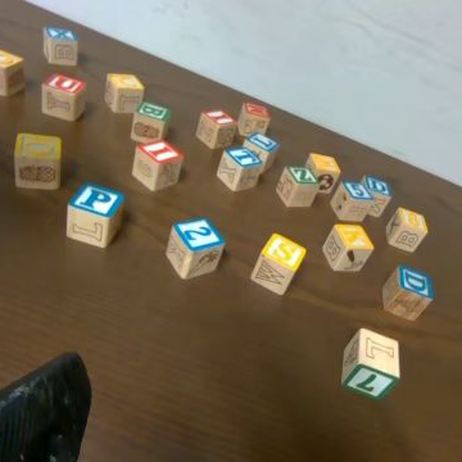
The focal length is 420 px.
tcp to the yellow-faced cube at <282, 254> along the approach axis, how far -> 21.0 cm
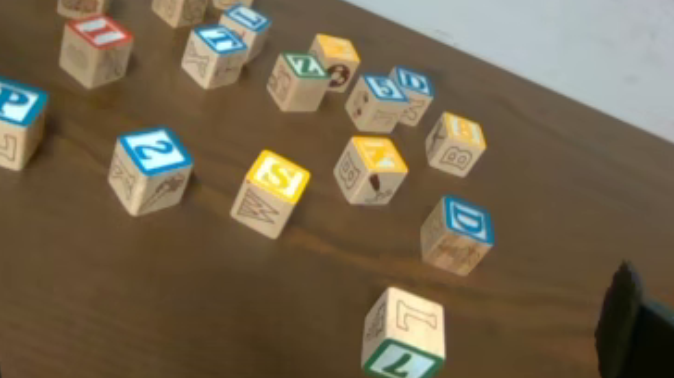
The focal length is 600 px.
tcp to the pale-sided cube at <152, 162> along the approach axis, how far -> 19.4 cm
